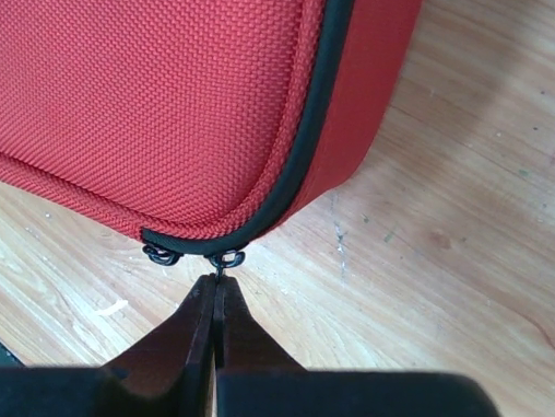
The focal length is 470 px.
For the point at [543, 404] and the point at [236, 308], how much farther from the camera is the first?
That's about 8.4cm.
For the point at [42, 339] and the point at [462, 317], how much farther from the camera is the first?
That's about 12.8cm.
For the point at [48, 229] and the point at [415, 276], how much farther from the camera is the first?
That's about 9.2cm.
